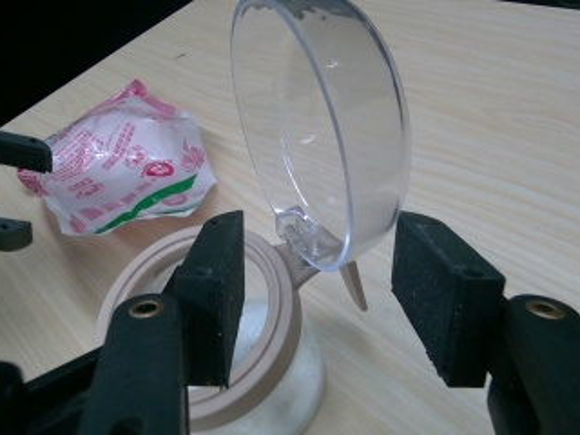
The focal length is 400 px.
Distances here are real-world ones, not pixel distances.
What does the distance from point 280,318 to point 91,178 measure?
0.220 meters

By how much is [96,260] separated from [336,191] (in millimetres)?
231

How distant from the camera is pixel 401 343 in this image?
21.7cm

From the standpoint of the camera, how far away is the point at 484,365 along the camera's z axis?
0.075 metres

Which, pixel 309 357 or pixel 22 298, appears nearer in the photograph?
pixel 309 357

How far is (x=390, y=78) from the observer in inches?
3.42

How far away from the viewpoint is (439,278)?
78 millimetres

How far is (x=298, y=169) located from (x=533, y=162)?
8.21 inches

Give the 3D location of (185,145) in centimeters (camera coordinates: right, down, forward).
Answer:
(-7.8, -5.3, 29.2)

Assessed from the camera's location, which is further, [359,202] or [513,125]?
[513,125]

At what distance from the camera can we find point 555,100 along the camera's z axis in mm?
305

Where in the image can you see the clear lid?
(319, 127)

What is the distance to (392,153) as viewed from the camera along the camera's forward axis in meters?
0.089

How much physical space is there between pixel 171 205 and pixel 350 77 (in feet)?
0.683

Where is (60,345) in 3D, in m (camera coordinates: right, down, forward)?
(-0.152, 0.085, 0.258)

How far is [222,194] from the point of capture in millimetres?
314

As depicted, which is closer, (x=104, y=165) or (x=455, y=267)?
(x=455, y=267)

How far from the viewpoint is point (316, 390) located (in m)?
0.210
